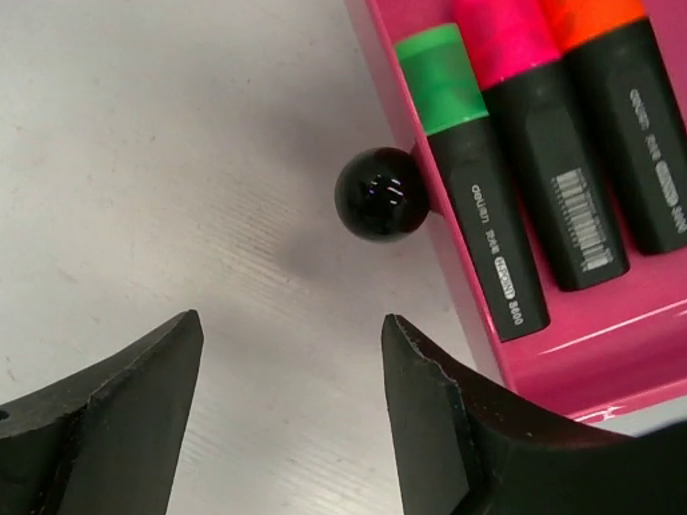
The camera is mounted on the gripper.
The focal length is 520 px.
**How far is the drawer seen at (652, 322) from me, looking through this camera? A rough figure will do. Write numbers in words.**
Eighteen centimetres

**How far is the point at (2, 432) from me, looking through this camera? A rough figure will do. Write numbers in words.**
Six centimetres

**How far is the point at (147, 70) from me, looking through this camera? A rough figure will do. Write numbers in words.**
Twenty-seven centimetres

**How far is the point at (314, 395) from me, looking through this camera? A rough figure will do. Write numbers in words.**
Twenty-seven centimetres

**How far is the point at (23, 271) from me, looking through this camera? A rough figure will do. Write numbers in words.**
Twenty-five centimetres

